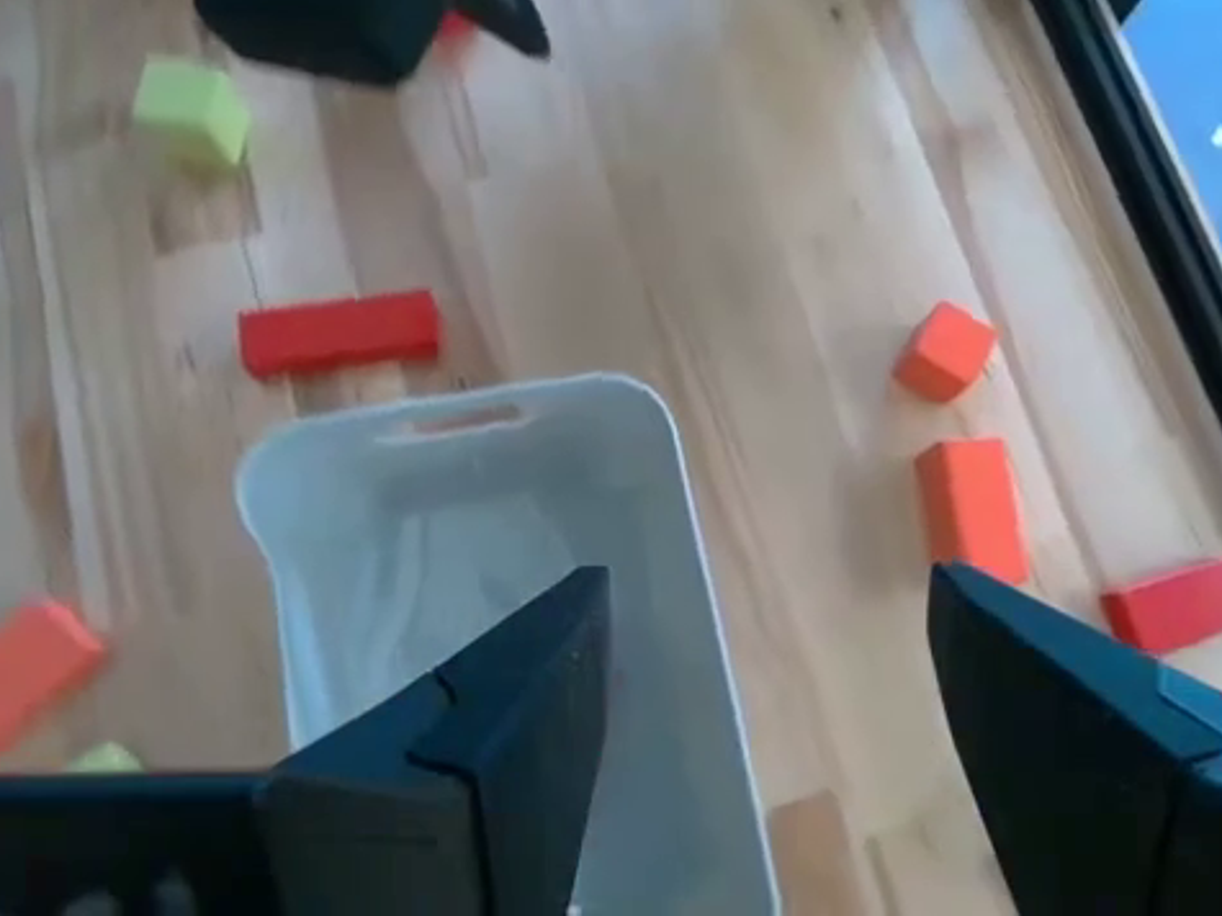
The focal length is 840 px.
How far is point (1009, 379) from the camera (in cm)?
39.1
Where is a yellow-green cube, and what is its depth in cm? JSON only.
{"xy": [189, 106], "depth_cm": 33.6}
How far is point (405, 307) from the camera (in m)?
0.345
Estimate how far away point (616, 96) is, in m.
0.398
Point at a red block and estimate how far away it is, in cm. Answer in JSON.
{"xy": [379, 328], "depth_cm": 34.1}
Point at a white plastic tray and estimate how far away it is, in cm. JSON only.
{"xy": [430, 503], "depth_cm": 33.2}
